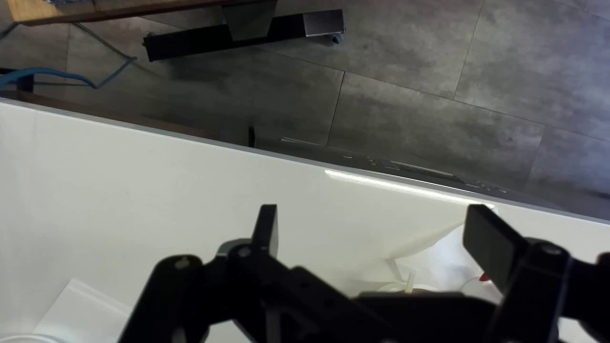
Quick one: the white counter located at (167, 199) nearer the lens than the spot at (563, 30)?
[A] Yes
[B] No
A
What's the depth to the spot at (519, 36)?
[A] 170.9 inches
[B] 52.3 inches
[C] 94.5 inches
B
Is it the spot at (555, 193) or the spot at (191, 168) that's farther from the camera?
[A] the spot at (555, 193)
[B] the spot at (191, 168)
A
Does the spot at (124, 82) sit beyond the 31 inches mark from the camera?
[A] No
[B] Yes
B
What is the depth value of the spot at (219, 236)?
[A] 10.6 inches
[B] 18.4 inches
B
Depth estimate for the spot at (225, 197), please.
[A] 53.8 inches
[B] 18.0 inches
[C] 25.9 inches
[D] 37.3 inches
B
